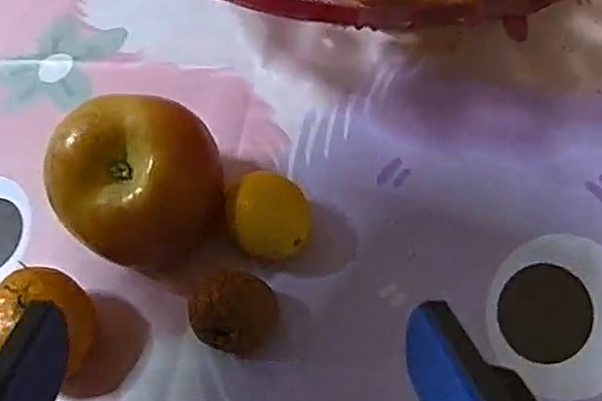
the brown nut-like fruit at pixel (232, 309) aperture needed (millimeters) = 32
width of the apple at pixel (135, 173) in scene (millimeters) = 65
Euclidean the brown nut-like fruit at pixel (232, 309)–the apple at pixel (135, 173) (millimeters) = 57
